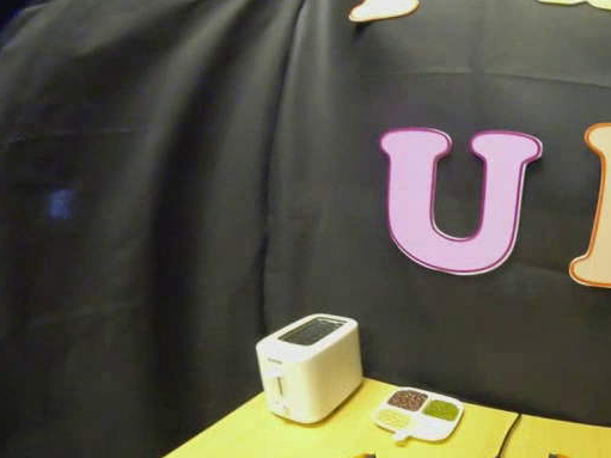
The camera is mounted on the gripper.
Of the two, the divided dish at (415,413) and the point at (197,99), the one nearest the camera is the divided dish at (415,413).
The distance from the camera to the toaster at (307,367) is 60.3 centimeters.
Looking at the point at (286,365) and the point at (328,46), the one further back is the point at (328,46).
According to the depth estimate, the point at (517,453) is 45.7 centimeters from the camera.
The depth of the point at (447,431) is 54.5 centimeters.
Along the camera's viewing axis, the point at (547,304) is 53.0 centimeters out.
